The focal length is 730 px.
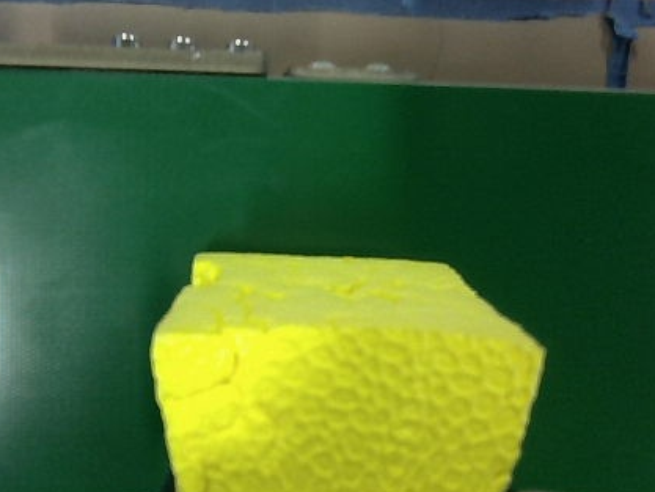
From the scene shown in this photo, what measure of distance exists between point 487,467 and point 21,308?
4.38 inches

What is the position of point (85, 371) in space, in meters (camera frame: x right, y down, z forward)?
(-0.058, 0.030, 0.172)

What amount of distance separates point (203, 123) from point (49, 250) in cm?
4.8

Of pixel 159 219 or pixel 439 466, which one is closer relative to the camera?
pixel 439 466

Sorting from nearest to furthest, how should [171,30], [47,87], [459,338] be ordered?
[459,338], [47,87], [171,30]

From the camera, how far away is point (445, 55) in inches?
9.88

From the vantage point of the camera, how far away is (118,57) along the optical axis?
16.6cm

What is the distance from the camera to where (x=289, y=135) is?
0.175 metres

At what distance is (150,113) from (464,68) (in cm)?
12.6

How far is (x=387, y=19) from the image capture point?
247mm

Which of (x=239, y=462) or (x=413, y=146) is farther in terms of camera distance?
(x=413, y=146)

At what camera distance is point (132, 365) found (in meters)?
0.173

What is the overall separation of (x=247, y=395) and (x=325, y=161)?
7.7cm

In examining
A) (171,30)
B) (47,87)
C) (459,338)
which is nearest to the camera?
(459,338)

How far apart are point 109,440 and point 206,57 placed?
0.095 meters

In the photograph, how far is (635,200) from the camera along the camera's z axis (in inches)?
7.54

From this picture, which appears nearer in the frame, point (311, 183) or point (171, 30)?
point (311, 183)

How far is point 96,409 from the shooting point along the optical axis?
17.3 cm

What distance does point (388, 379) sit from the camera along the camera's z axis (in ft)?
0.378

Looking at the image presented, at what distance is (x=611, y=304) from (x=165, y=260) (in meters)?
0.113

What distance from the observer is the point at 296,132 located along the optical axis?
17.5 cm

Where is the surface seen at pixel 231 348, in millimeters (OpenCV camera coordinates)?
(-15, 16, 114)

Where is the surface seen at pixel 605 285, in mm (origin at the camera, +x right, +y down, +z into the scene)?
(70, 10, 192)
